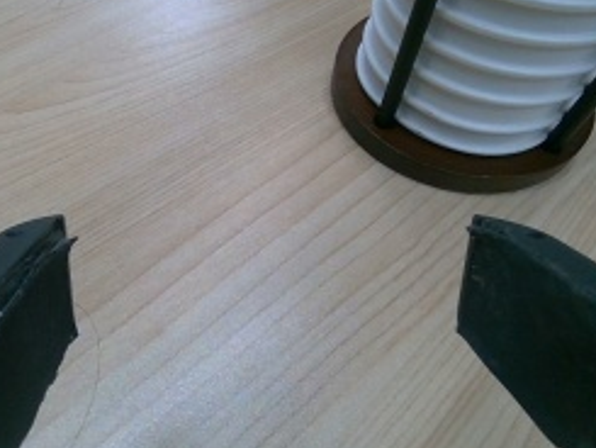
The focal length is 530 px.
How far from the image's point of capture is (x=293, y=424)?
0.518 ft

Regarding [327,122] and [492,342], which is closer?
[492,342]

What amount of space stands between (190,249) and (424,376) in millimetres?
86

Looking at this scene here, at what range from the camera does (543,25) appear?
6.49 inches

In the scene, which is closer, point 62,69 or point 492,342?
point 492,342

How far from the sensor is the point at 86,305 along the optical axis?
168mm

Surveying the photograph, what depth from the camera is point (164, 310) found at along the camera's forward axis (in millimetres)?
171

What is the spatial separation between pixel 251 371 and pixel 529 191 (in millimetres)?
129

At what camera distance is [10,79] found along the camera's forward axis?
21.8cm

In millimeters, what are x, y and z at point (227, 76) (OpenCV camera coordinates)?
(-32, -66, 234)

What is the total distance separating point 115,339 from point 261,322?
0.048 metres

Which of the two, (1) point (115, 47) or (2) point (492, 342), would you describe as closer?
(2) point (492, 342)

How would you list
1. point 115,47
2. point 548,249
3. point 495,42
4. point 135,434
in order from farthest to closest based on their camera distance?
point 115,47 → point 495,42 → point 135,434 → point 548,249

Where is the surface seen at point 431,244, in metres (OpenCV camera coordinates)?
(0.047, 0.007, 0.199)

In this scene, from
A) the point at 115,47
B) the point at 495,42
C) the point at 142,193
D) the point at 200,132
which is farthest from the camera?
the point at 115,47

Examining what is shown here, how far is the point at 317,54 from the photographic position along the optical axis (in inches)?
9.78

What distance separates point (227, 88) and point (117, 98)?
48 mm

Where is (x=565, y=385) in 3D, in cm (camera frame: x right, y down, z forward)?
(3.6, 2.2, 8.0)

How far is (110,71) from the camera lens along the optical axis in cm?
22.7

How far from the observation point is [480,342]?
0.100 m

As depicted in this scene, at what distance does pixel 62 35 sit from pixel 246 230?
0.459 feet

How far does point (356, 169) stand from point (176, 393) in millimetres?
110

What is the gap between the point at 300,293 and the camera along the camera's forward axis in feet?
0.596
